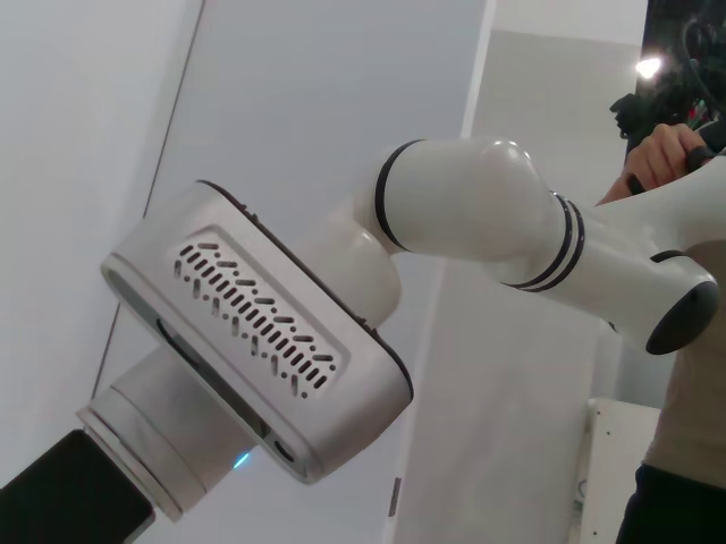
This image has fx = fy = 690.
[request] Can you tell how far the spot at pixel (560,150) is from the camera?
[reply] It's roughly 199 centimetres from the lens.
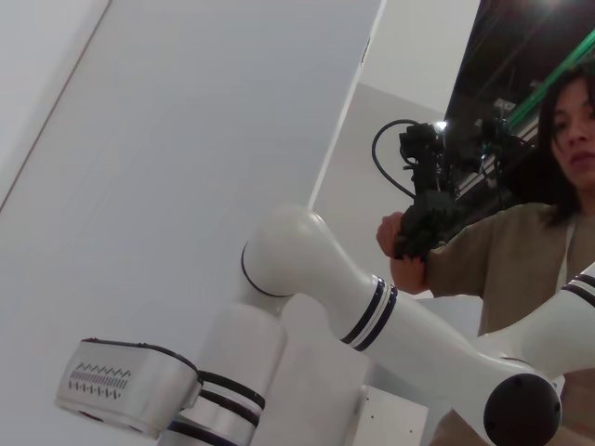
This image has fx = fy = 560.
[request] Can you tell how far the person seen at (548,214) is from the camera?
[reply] It's roughly 101 centimetres from the lens.
